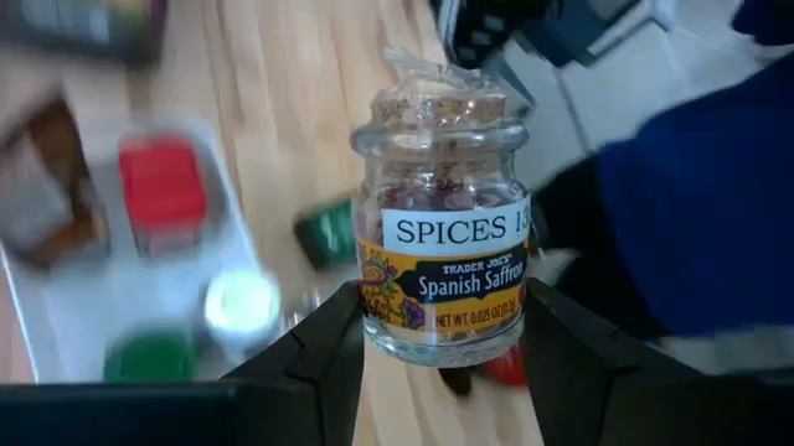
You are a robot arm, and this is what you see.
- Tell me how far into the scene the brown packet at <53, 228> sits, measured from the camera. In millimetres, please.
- 265 mm
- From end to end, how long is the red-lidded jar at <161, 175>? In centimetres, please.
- 8.6 cm
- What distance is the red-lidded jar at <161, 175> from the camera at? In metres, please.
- 0.272 m
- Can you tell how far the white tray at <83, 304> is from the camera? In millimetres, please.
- 294 mm
